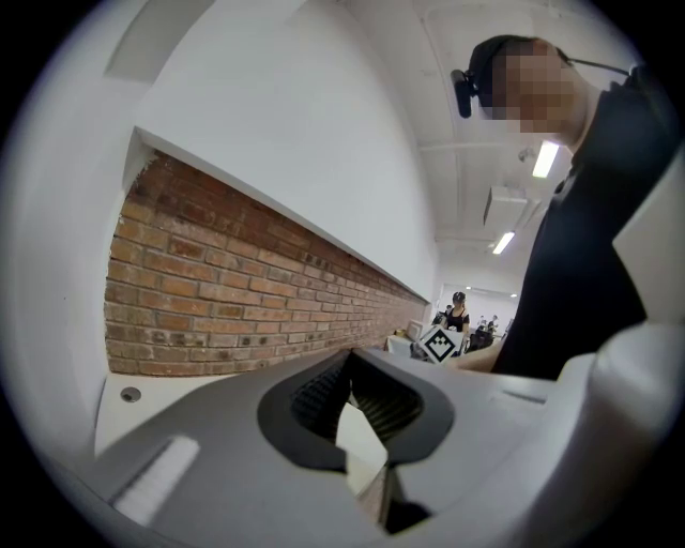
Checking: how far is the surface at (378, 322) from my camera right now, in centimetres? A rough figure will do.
Looks like 160cm.
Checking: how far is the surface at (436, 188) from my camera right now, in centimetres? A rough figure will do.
Looks like 224cm.
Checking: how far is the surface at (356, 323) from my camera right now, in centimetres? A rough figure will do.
Looks like 125cm.
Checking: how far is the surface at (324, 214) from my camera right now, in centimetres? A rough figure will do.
Looks like 62cm.
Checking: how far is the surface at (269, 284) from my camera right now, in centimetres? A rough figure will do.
Looks like 63cm.
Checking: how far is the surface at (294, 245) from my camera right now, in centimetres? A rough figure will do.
Looks like 71cm.
